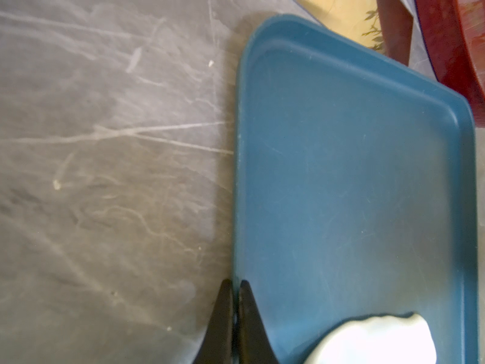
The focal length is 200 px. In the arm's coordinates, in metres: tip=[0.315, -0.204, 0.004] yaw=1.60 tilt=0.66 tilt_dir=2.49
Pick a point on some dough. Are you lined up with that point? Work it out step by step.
Dough: pixel (388, 339)
Going straight down, the gripper lands at: (229, 288)
Error right in the picture ≈ 0.117 m
Error up in the picture ≈ -0.055 m
Picture right, in the arm's axes = (cos(yaw), sin(yaw)) = (cos(1.60), sin(1.60)) = (-0.029, 1.000)
Picture up, in the arm's axes = (-sin(yaw), cos(yaw)) = (-1.000, -0.029)
Move = error right * picture right + error up * picture up = 0.117 * (-0.029, 1.000) + (-0.055) * (-1.000, -0.029) = (0.052, 0.119) m
New position = tip + move = (0.315, -0.204) + (0.052, 0.119) = (0.367, -0.085) m
Distance to move = sqrt(0.052^2 + 0.119^2) = 0.130 m
Lined up (within 0.02 m)? 0.130 >= 0.02, so no
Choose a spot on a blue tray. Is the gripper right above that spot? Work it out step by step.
Blue tray: pixel (356, 197)
Going straight down, the gripper lands at: (229, 288)
Error right in the picture ≈ 0.092 m
Error up in the picture ≈ 0.037 m
Picture right, in the arm's axes = (cos(yaw), sin(yaw)) = (cos(1.60), sin(1.60)) = (-0.029, 1.000)
Picture up, in the arm's axes = (-sin(yaw), cos(yaw)) = (-1.000, -0.029)
Move = error right * picture right + error up * picture up = 0.092 * (-0.029, 1.000) + 0.037 * (-1.000, -0.029) = (-0.040, 0.091) m
New position = tip + move = (0.315, -0.204) + (-0.040, 0.091) = (0.275, -0.113) m
Distance to move = sqrt((-0.040)^2 + 0.091^2) = 0.099 m
Lined up (within 0.02 m)? 0.099 >= 0.02, so no
